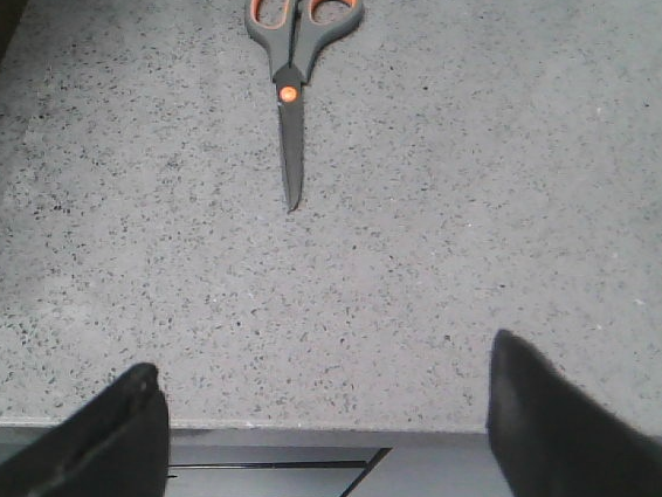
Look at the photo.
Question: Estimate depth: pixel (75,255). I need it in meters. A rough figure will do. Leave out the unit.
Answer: 0.29

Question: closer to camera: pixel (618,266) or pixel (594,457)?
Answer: pixel (594,457)

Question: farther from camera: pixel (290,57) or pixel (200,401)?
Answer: pixel (290,57)

